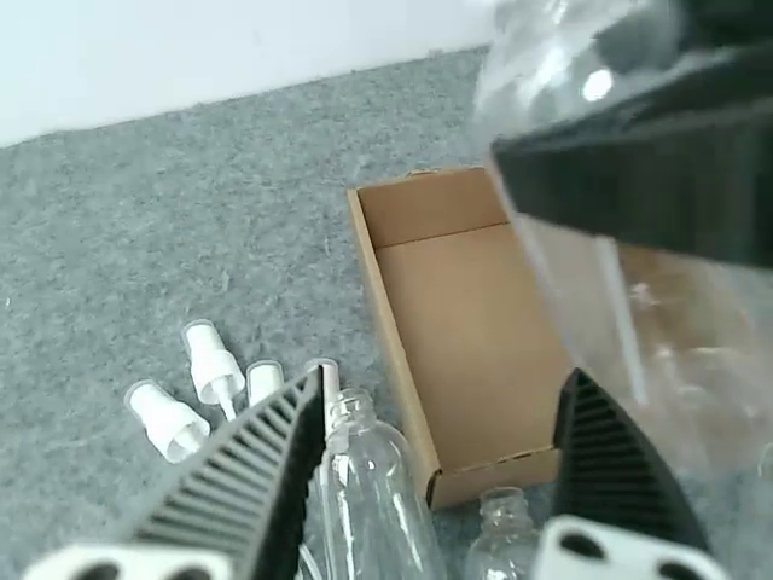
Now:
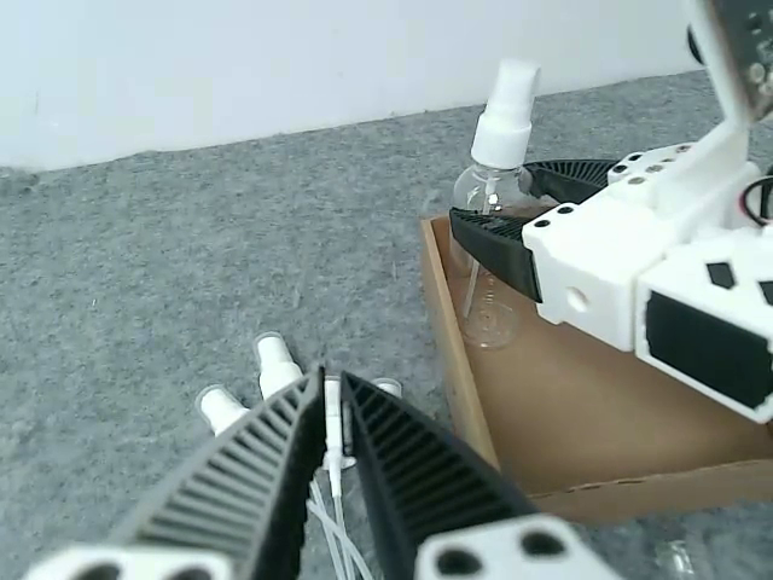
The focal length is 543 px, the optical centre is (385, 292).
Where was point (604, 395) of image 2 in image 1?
[539, 355]
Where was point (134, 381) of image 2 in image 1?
[59, 382]
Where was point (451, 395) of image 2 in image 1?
[387, 370]
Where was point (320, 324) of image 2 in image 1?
[253, 306]
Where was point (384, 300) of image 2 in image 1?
[318, 275]
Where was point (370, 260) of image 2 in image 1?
[301, 234]
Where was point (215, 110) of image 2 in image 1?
[126, 82]
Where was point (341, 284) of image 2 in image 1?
[272, 262]
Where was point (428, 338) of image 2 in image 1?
[364, 312]
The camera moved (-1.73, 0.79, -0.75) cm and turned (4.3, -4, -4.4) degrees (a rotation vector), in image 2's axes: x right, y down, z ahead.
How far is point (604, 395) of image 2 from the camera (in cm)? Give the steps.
Same point in image 1: (539, 355)
Lens distortion: small
With the camera's turn undone = (539, 355) rotated by (-4.3, 4, 4.4) degrees = (576, 412)
Parallax in x = 576 - 604 = -28 px
Pixels from centre = 576 - 385 = 191 px
Depth = (focal length · move right - pixels from centre · move ahead) / parallax = (543 · (-1.73) - 191 · (-0.75)) / (-28) = (-939.39 - (-143.25)) / (-28) = -796.14 / (-28) = 28.4 cm
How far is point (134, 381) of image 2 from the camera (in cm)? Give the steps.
Same point in image 1: (59, 382)
Lens distortion: small
With the camera's turn undone = (59, 382) rotated by (-4.3, 4, 4.4) degrees = (97, 397)
Parallax in x = 97 - 134 = -37 px
Pixels from centre = 97 - 385 = -288 px
Depth = (focal length · move right - pixels from centre · move ahead) / parallax = (543 · (-1.73) - (-288) · (-0.75)) / (-37) = (-939.39 - 216) / (-37) = -1155.39 / (-37) = 31.2 cm
